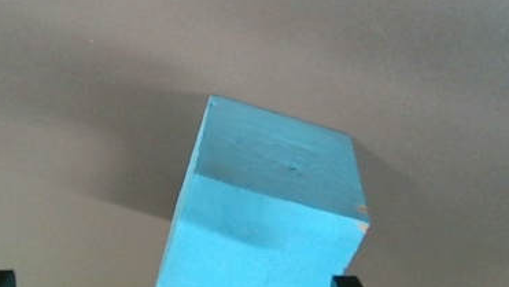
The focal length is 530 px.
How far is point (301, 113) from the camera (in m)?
0.223
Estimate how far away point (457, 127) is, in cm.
21.8
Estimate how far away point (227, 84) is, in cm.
22.0
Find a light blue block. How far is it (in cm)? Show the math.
Position in the image: (272, 212)
Endpoints: (180, 193), (357, 247)
Apparent size = √((357 − 180)² + (247 − 193)²) = 185 px
True size ≈ 6.2 cm
Depth = focal length × true size / apparent size = 530 × 6.2 / 185 = 17.8 cm
